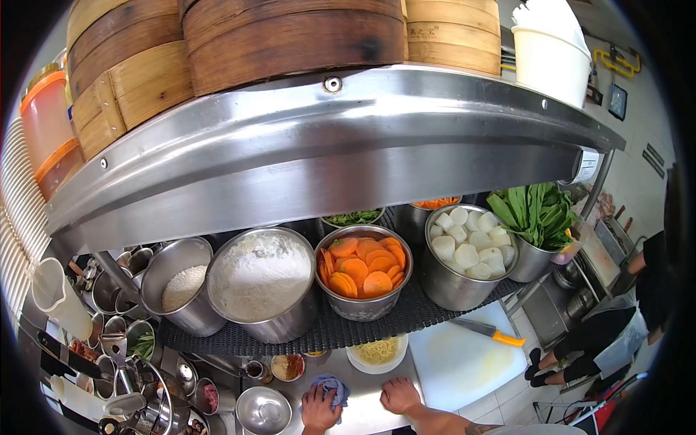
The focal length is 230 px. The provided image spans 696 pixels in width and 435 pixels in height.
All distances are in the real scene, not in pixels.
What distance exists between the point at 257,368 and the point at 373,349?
1.183 ft

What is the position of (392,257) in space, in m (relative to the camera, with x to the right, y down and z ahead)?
(0.074, 0.054, 0.305)

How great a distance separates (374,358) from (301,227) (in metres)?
0.50

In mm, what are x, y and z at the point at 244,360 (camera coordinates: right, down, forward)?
(-324, 482, 606)

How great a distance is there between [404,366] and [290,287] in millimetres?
513

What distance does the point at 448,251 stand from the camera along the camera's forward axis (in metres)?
0.28

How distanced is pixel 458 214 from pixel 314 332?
291mm

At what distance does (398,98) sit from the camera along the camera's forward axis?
10.1 centimetres

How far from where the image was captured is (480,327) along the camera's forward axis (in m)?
0.60

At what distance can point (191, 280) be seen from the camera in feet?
1.08

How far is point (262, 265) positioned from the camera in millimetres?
361

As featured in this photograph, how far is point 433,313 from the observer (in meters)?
0.31

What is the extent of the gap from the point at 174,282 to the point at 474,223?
1.756 feet

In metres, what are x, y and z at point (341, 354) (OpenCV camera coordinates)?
(0.007, 0.434, 0.624)

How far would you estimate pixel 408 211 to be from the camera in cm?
41.2

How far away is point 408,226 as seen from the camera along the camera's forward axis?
0.42 m

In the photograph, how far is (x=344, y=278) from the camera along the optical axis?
273mm
